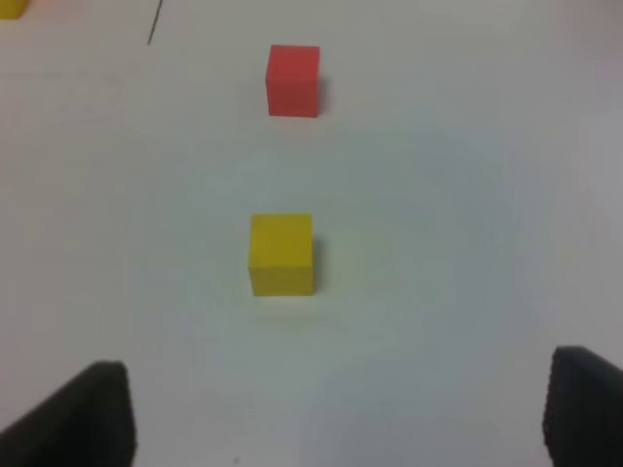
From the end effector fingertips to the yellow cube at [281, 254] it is 0.24 m.
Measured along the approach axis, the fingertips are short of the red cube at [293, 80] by 0.36 m.
